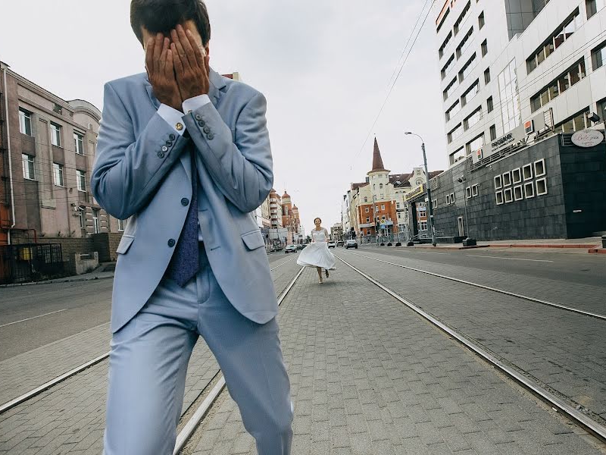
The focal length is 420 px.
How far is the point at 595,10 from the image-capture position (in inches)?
874

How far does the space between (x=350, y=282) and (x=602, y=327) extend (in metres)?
7.03

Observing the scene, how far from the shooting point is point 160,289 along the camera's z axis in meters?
1.39

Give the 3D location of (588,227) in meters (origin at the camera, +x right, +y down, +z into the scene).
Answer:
(16.05, 0.02, 23.67)

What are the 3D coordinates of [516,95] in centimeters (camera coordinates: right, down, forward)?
(1575, -973, 3102)

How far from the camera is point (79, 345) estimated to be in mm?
5975

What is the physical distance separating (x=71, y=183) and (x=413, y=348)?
30085 millimetres

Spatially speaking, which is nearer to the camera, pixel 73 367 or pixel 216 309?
pixel 216 309

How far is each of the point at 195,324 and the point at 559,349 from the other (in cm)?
402

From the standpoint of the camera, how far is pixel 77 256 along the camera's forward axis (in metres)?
26.8

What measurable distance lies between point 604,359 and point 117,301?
411 centimetres

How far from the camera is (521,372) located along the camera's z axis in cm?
351

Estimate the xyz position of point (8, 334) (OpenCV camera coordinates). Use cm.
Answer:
(-515, 188, 748)

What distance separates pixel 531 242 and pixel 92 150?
3213cm

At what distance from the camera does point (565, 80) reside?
83.5ft

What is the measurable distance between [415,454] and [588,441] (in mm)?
969

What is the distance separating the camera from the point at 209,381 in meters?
3.91

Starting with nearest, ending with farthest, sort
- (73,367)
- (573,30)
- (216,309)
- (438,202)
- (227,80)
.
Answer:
(216,309), (227,80), (73,367), (573,30), (438,202)

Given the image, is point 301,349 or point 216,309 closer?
point 216,309

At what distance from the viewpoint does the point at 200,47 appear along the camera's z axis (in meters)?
1.42

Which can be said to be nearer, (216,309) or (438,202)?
(216,309)

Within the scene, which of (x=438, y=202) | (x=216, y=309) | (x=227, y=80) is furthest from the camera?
(x=438, y=202)

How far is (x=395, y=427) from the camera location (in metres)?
2.71
